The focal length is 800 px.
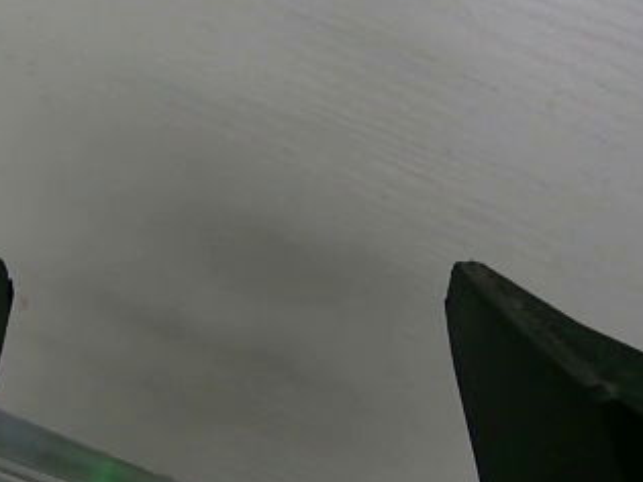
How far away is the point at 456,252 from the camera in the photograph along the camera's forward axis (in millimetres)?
270

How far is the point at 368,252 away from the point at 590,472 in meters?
0.183

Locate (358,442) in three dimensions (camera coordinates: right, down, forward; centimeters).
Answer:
(1.3, 7.1, 29.3)

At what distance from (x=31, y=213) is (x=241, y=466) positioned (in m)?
0.120

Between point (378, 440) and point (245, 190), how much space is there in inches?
3.98

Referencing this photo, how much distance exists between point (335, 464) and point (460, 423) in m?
0.047

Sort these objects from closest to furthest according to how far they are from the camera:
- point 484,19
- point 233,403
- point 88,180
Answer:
point 484,19, point 88,180, point 233,403

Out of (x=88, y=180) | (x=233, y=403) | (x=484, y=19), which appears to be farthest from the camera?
(x=233, y=403)

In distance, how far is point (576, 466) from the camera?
9.4cm

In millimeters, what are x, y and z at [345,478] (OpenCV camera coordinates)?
(8, 86, 298)

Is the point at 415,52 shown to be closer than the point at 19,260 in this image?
Yes

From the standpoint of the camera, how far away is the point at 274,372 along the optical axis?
0.287m

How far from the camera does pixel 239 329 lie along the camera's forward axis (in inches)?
11.13

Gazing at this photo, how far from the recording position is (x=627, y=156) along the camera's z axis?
0.257 m

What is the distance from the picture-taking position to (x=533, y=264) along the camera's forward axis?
0.269m

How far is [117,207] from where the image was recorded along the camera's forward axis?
0.272 meters

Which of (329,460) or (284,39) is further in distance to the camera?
(329,460)

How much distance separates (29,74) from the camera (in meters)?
0.260

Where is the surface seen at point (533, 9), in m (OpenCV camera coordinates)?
(0.064, -0.071, 0.245)

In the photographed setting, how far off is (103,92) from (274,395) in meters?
0.121

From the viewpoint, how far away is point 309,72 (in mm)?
254

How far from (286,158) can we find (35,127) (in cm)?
8.7

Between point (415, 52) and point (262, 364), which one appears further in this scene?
point (262, 364)
